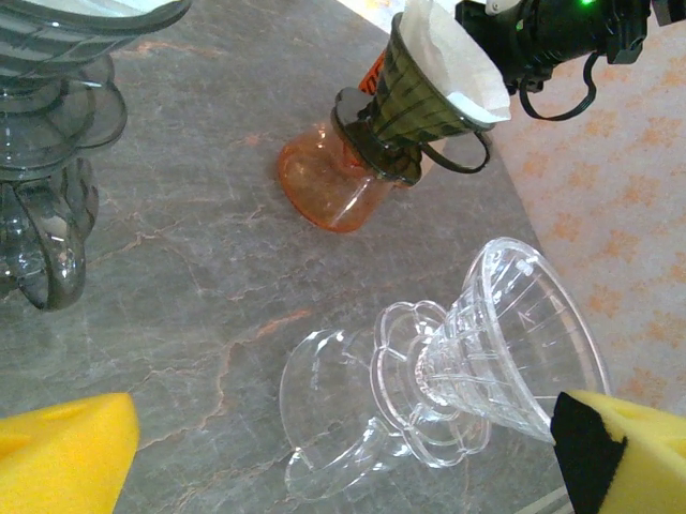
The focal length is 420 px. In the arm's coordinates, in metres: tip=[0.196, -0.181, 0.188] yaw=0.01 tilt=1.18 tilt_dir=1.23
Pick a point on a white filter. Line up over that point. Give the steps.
White filter: pixel (456, 58)
Where the gripper would land: (116, 486)
Offset right in the picture ≈ 0.091 m
Offset up in the picture ≈ 0.237 m
Picture right, in the arm's axes = (cos(yaw), sin(yaw)) = (cos(0.01), sin(0.01)) = (1.000, 0.010)
Picture up, in the arm's axes = (-sin(yaw), cos(yaw)) = (-0.010, 1.000)
Move = offset right · picture right + offset up · picture up = 0.091 · (1.000, 0.010) + 0.237 · (-0.010, 1.000) = (0.089, 0.238) m
Goal = tip + move = (0.196, -0.181) + (0.089, 0.238) = (0.285, 0.057) m
Length of the move = √(0.089² + 0.238²) = 0.254 m
Already lined up (within 0.02 m)? 0.254 ≥ 0.02, so no
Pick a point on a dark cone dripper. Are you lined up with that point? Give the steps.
Dark cone dripper: pixel (414, 102)
Where the gripper would land: (116, 486)
Offset right in the picture ≈ 0.085 m
Offset up in the picture ≈ 0.221 m
Picture right, in the arm's axes = (cos(yaw), sin(yaw)) = (cos(0.01), sin(0.01)) = (1.000, 0.010)
Picture up, in the arm's axes = (-sin(yaw), cos(yaw)) = (-0.010, 1.000)
Move = offset right · picture right + offset up · picture up = 0.085 · (1.000, 0.010) + 0.221 · (-0.010, 1.000) = (0.083, 0.222) m
Goal = tip + move = (0.196, -0.181) + (0.083, 0.222) = (0.279, 0.041) m
Length of the move = √(0.083² + 0.222²) = 0.237 m
Lined up (within 0.02 m)? 0.237 ≥ 0.02, so no
